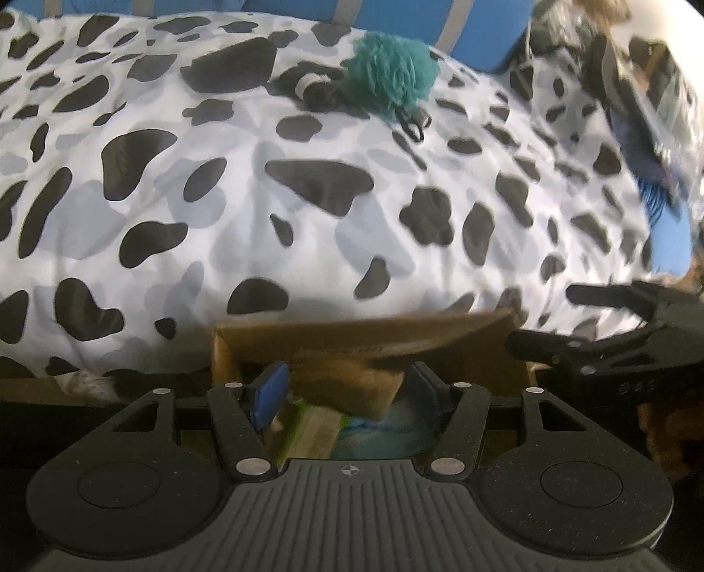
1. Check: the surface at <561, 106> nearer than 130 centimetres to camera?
yes
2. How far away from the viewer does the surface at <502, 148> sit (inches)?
17.2 inches or so.
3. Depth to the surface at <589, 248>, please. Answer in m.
I'd say 0.426 metres.
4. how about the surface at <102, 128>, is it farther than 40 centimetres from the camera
no
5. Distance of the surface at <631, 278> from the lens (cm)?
45.4 centimetres or so.
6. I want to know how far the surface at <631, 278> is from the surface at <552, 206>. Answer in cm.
About 24.3 centimetres apart.
